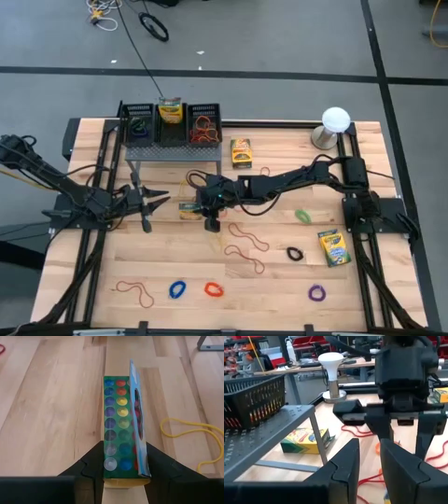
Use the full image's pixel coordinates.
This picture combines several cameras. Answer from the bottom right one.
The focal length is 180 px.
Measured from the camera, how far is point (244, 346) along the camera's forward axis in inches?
101.74

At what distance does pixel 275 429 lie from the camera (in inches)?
9.43

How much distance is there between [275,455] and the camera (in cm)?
44.0

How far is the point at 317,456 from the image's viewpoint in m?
0.406

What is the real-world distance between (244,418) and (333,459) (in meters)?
0.195

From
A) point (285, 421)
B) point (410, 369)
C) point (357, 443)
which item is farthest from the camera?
point (285, 421)

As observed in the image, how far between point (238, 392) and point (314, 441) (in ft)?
0.719

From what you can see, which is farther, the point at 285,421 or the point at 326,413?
the point at 326,413

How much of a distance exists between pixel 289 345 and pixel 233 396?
2.702 metres

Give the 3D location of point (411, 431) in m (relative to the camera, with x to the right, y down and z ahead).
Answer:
(0.184, 0.028, 0.421)

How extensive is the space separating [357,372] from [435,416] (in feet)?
8.040

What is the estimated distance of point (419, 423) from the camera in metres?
0.193

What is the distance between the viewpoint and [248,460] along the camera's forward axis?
192 millimetres

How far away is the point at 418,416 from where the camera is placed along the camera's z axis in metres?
0.192

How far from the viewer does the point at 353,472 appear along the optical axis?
0.230ft

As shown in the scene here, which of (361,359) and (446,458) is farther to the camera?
(361,359)

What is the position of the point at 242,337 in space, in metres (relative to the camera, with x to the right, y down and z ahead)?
(-1.274, -1.136, 2.570)

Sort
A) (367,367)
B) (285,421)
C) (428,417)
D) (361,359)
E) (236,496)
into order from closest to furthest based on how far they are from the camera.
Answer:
1. (236,496)
2. (428,417)
3. (285,421)
4. (361,359)
5. (367,367)

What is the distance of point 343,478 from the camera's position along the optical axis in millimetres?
61

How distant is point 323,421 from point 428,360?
428 mm

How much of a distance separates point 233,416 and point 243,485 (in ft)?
0.734

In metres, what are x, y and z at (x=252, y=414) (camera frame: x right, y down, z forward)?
(-0.108, -0.008, 0.246)

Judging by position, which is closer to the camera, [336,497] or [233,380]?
[336,497]
